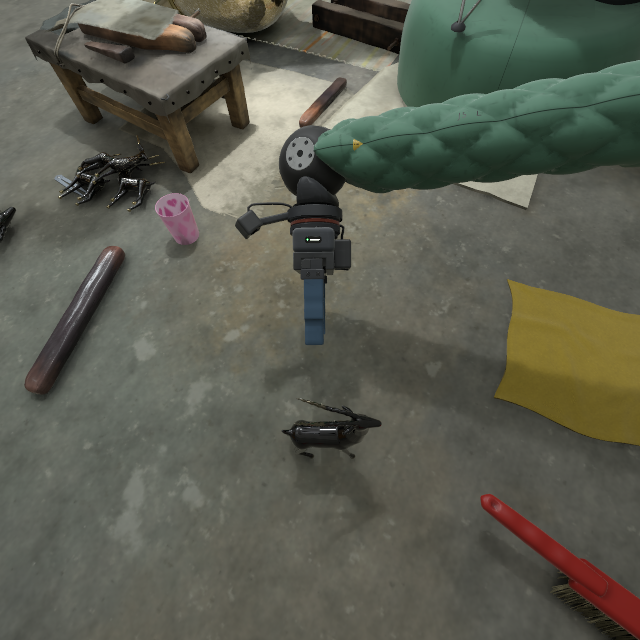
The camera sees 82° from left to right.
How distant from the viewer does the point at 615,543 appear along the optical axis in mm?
477

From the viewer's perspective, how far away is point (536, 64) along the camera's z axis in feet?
2.306

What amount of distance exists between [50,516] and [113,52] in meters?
0.834

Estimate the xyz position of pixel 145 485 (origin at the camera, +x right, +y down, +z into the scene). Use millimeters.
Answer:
(-250, 237, 528)

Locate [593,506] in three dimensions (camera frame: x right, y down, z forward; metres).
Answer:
(0.370, 0.252, 0.498)

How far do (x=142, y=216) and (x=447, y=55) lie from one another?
725 mm

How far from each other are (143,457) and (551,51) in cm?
100.2

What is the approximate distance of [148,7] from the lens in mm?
781

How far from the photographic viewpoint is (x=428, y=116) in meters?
0.371

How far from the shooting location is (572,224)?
746mm

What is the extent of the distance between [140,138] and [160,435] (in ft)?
2.489

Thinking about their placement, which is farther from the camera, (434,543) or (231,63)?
(231,63)

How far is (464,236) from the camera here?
2.423ft

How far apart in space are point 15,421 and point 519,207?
39.30 inches

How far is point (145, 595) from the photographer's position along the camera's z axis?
1.525 feet

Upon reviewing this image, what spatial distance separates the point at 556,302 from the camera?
0.655 metres

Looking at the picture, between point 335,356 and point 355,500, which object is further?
point 335,356

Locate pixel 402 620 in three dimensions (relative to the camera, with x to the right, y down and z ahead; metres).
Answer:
(0.100, 0.363, 0.445)

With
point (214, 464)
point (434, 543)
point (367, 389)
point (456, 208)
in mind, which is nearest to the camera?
point (434, 543)

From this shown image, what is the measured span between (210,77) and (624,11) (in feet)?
2.717

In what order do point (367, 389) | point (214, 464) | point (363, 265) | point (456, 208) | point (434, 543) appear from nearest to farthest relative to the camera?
point (434, 543) → point (214, 464) → point (367, 389) → point (363, 265) → point (456, 208)

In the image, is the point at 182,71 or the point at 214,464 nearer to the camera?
the point at 214,464

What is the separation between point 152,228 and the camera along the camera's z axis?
0.775 m
